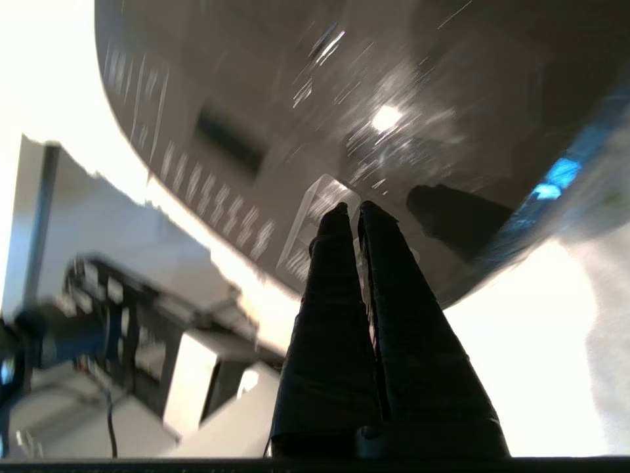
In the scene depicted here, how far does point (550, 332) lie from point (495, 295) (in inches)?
1.69

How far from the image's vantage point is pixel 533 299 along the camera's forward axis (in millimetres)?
290

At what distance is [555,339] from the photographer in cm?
28.8

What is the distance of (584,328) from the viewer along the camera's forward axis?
0.907 ft

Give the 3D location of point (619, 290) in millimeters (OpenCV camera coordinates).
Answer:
(193, 34, 260)

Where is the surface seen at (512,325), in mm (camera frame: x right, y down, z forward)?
(143, 64, 302)

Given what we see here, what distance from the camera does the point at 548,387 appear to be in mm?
302

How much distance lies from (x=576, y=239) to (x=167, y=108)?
25.3cm

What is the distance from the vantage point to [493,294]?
30.3 centimetres

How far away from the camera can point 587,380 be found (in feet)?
0.932

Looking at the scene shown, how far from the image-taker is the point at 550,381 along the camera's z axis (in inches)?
11.79

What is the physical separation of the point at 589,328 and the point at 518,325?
0.146 ft

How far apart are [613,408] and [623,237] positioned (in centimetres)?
12.0

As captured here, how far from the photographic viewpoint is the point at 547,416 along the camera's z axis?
310 mm
